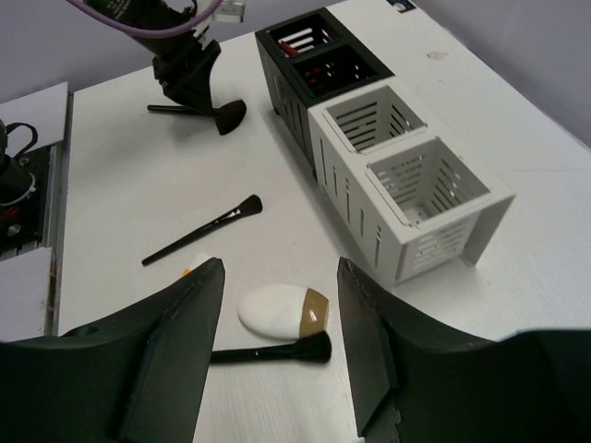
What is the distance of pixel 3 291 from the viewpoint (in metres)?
0.47

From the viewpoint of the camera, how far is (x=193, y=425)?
0.361ft

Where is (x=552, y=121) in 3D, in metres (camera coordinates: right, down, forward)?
(0.356, -0.147, 0.496)

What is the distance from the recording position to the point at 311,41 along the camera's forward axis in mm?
517

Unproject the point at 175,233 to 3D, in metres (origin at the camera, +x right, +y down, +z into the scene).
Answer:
(-0.162, 0.008, 0.487)

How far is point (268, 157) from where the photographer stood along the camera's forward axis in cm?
53.8

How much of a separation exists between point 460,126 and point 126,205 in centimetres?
49.6

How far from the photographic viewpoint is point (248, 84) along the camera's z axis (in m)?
0.65

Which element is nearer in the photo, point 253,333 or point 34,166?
point 253,333

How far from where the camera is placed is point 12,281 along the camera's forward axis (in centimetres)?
47.7

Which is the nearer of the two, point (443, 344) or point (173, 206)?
point (443, 344)

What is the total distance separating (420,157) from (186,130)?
1.325ft

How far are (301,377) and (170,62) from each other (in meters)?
0.42

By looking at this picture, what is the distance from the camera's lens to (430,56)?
24.01 inches

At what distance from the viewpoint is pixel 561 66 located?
0.47 metres

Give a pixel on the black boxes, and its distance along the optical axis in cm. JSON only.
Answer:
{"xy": [297, 41], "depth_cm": 51.1}

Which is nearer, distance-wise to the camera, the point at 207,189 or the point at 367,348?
the point at 367,348

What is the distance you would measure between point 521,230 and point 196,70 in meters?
0.46

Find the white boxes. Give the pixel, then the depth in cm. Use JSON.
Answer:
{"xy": [407, 185], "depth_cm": 37.9}

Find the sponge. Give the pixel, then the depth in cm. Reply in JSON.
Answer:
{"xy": [278, 312], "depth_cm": 38.1}
